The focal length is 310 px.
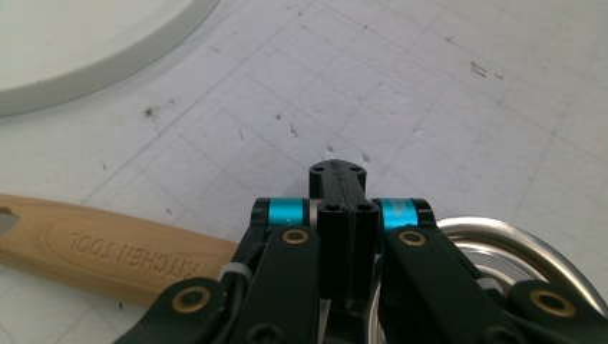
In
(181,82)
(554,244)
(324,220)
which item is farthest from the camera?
(181,82)

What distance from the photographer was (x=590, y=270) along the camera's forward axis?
0.11m

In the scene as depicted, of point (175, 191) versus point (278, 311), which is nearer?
point (278, 311)

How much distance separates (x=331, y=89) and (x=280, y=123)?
28 mm

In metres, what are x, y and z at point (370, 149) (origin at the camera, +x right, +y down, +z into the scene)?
(0.026, -0.008, 0.121)

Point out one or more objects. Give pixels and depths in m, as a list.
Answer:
- pale wooden handle (108, 251): 0.093 m

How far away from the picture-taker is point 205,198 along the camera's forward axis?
0.11 metres

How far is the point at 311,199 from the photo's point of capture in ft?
0.27

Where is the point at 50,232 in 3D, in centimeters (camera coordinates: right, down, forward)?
(-7.8, 1.9, 9.5)

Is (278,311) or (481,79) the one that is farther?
(481,79)

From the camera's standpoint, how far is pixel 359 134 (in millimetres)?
124

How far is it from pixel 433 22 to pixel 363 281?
0.450 feet

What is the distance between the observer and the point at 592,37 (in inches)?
6.06

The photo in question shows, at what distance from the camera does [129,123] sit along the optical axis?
121 millimetres

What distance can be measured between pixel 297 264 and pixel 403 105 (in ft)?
0.31

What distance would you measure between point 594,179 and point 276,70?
0.14 metres

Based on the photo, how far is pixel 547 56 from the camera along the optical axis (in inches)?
5.79

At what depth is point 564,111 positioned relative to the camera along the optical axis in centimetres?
13.4
